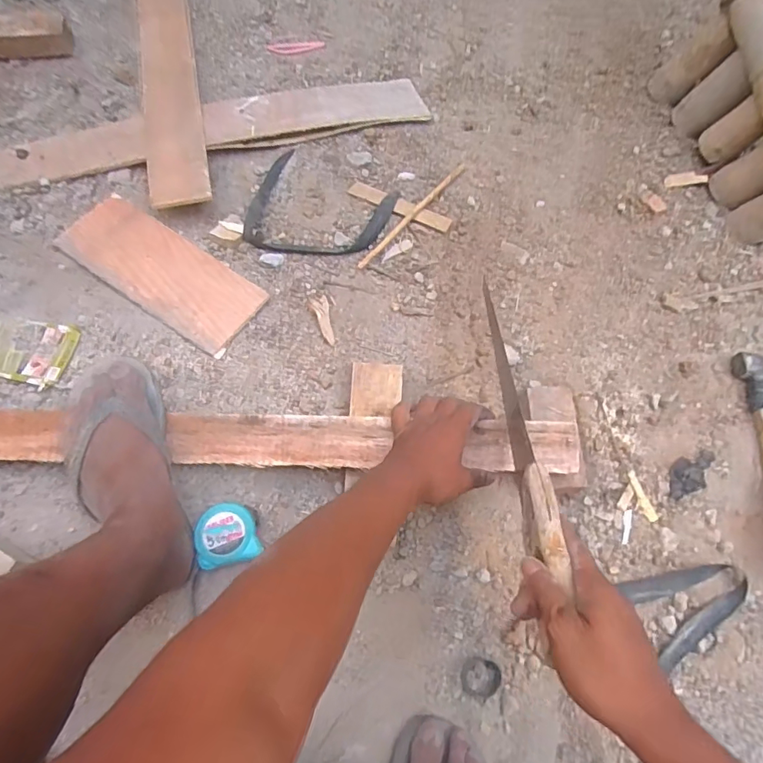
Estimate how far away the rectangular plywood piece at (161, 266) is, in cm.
68.9
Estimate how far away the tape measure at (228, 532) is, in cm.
55.8
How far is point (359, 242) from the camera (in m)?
0.728
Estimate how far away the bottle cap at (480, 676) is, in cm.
52.1
